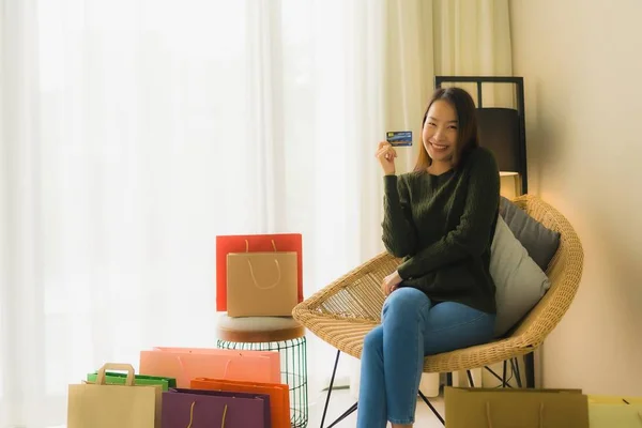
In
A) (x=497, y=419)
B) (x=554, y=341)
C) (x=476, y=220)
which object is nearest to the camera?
(x=497, y=419)

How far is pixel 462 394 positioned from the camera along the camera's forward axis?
125cm

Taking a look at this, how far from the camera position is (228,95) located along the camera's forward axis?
101 inches

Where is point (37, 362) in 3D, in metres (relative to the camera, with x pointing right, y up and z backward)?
(-1.21, -0.63, -2.36)

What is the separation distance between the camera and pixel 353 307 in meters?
1.97

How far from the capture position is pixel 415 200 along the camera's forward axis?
1.82 m

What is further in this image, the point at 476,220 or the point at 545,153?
the point at 545,153

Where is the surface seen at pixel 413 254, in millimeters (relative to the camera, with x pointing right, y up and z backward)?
(303, -131, -1805)

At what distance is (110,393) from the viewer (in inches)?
60.0

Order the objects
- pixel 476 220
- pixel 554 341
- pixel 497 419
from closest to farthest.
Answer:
pixel 497 419, pixel 476 220, pixel 554 341

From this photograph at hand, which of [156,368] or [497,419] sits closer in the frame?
[497,419]

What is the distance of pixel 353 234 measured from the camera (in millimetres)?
2562

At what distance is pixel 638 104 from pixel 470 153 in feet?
1.78

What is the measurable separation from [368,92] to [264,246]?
2.99 ft

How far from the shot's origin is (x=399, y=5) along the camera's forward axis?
2.52m

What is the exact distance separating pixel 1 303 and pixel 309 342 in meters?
1.35

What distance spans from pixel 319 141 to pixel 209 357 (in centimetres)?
128

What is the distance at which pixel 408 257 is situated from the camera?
182cm

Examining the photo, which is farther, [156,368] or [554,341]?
[554,341]

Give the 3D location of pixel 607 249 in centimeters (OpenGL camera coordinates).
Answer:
(99, -12, -190)

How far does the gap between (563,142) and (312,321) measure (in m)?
1.23

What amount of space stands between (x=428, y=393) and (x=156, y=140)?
1.67m

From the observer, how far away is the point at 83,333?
2.43 meters
